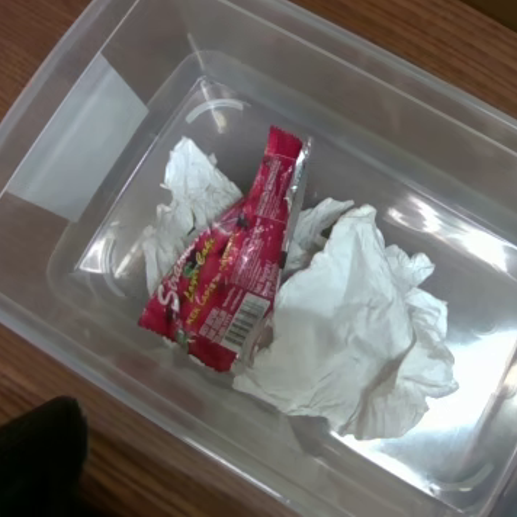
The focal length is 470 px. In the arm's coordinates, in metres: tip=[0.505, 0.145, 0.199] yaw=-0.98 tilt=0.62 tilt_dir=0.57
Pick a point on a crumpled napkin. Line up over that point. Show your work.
Crumpled napkin: pixel (349, 328)
Going straight down, the gripper lands at: (305, 368)
Error right in the image: about 0.024 m
Error up in the image: about 0.022 m
Image right, in the arm's axes = (cos(yaw), sin(yaw)) = (cos(-0.98), sin(-0.98)) = (0.557, -0.830)
Image up, in the arm's axes = (-sin(yaw), cos(yaw)) = (0.830, 0.557)
Move = error right * image right + error up * image up = 0.024 * (0.557, -0.830) + 0.022 * (0.830, 0.557) = (0.032, -0.008) m
Target = tip + move = (0.505, 0.145) + (0.032, -0.008) = (0.537, 0.137) m
Length of the move = sqrt(0.032^2 + (-0.008)^2) = 0.033 m
Already lined up (within 0.02 m)? 0.033 >= 0.02, so no
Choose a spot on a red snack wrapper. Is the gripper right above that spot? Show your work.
Red snack wrapper: pixel (227, 263)
Going straight down, the gripper lands at: (305, 368)
Error right in the image: about -0.045 m
Error up in the image: about 0.058 m
Image right, in the arm's axes = (cos(yaw), sin(yaw)) = (cos(-0.98), sin(-0.98)) = (0.557, -0.830)
Image up, in the arm's axes = (-sin(yaw), cos(yaw)) = (0.830, 0.557)
Move = error right * image right + error up * image up = -0.045 * (0.557, -0.830) + 0.058 * (0.830, 0.557) = (0.023, 0.070) m
Target = tip + move = (0.505, 0.145) + (0.023, 0.070) = (0.528, 0.215) m
Length of the move = sqrt(0.023^2 + 0.070^2) = 0.074 m
Lined up (within 0.02 m)? 0.074 >= 0.02, so no
